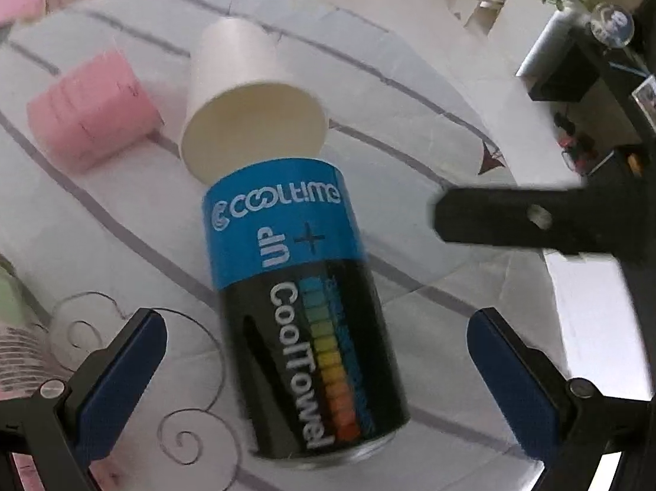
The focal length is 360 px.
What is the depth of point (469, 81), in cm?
135.4
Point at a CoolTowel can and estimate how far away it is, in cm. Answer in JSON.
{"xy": [304, 320], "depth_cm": 11.2}
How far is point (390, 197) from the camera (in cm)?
20.3
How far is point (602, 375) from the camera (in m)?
0.84
